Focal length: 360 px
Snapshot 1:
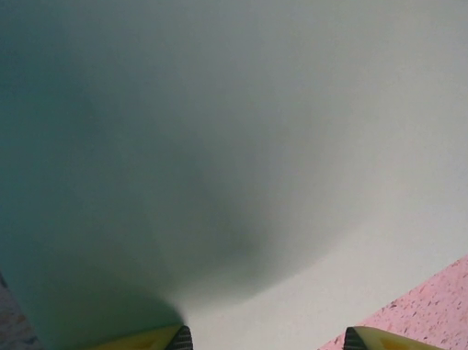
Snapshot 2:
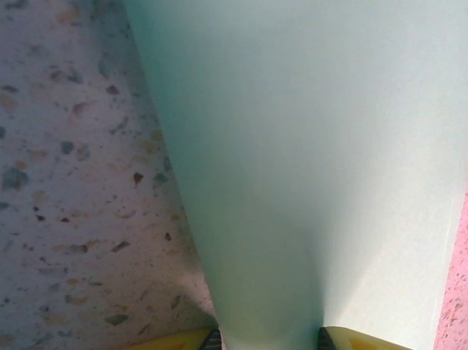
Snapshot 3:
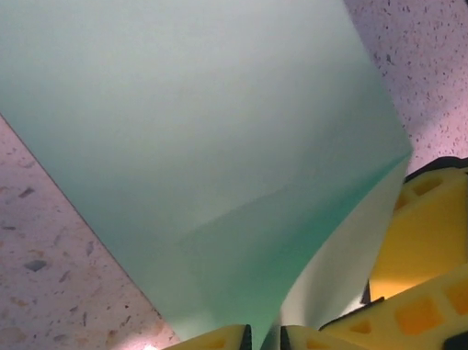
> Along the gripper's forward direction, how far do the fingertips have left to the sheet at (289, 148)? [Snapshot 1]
Approximately 2.0 cm
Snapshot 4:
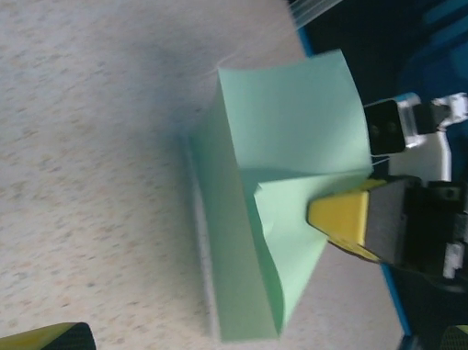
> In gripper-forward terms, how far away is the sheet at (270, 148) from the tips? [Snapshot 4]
Approximately 16.7 cm
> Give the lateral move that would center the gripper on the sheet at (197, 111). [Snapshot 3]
2.2 cm to the left
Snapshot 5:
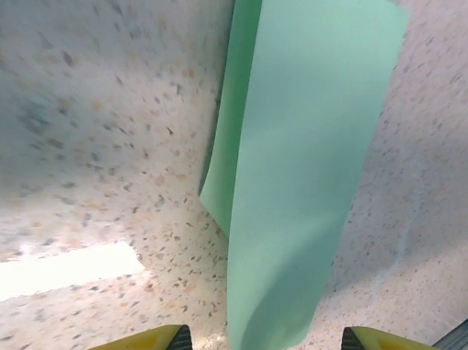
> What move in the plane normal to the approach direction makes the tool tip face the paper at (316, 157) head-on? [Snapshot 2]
1.1 cm to the right; 4.7 cm up
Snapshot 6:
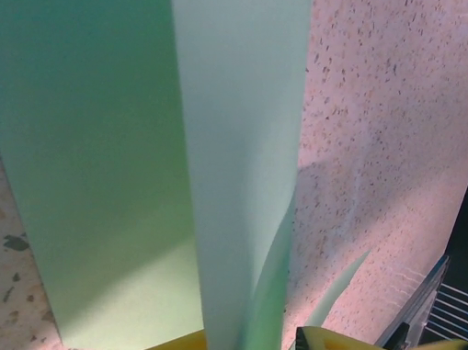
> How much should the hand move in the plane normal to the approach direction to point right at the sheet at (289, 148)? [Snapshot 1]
0.5 cm to the right; 4.6 cm up
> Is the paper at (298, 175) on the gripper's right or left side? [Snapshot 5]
Right
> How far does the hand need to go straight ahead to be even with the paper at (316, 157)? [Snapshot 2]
Approximately 1.1 cm
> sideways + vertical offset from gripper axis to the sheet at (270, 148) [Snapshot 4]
0.2 cm to the right; 0.1 cm up
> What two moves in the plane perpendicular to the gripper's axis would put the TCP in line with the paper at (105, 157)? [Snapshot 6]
3.6 cm to the left; 4.8 cm up
